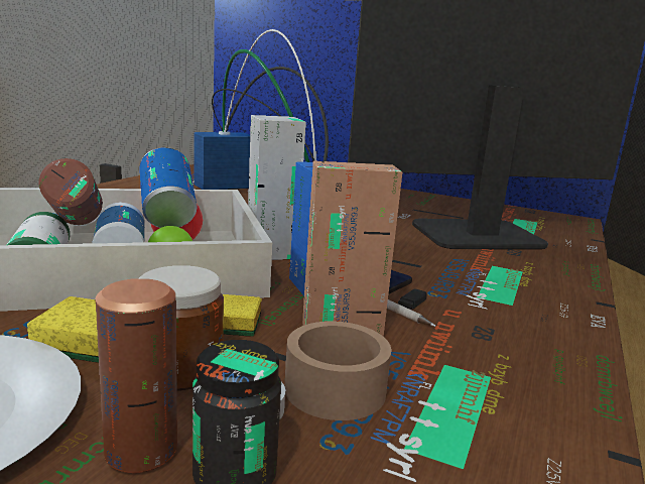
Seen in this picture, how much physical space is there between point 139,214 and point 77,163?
0.104m

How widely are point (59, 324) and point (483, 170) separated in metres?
0.745

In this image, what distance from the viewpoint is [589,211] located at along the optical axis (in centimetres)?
129.3

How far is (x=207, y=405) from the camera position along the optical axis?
1.183ft

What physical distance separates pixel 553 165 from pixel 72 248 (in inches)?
33.74

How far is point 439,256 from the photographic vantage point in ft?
3.075

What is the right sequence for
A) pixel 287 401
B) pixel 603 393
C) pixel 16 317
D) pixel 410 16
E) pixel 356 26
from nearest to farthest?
pixel 287 401, pixel 603 393, pixel 16 317, pixel 410 16, pixel 356 26

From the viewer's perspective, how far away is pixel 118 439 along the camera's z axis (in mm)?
392

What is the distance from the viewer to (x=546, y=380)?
57.2 centimetres

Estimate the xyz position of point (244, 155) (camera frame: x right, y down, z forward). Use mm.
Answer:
(-183, -202, 1301)

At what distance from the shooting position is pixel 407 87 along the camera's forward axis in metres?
0.957

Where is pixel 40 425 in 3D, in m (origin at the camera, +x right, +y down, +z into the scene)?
(-0.217, 0.141, 0.428)

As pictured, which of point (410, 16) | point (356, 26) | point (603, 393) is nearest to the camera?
point (603, 393)

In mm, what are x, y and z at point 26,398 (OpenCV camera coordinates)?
(-249, 132, 468)

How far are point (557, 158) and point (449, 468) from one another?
31.10 inches

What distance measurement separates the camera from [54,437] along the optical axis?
43.5 cm

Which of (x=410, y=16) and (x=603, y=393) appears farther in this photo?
(x=410, y=16)

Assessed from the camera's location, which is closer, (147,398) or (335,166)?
(147,398)

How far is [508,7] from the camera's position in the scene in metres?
0.950

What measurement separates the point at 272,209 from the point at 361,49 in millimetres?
315

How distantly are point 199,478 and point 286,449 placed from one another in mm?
81

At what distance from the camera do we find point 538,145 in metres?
1.042
